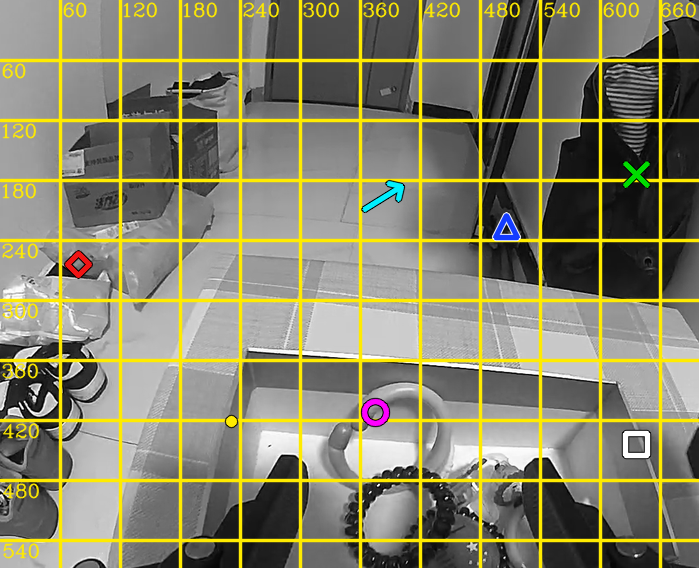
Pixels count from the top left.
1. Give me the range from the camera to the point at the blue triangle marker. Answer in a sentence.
The photo places the point at the blue triangle marker at a depth of 44.8 inches.
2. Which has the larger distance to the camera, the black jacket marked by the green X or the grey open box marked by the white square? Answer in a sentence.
Of the black jacket marked by the green X and the grey open box marked by the white square, the more distant from the viewpoint is the black jacket.
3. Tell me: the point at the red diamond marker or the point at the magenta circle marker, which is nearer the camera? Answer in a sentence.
Comparing how far the point at the red diamond marker and the point at the magenta circle marker are from the camera, the nearer is the point at the magenta circle marker.
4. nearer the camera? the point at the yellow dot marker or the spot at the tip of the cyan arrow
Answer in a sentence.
Between the point at the yellow dot marker and the spot at the tip of the cyan arrow, the one more in the foreground is the point at the yellow dot marker.
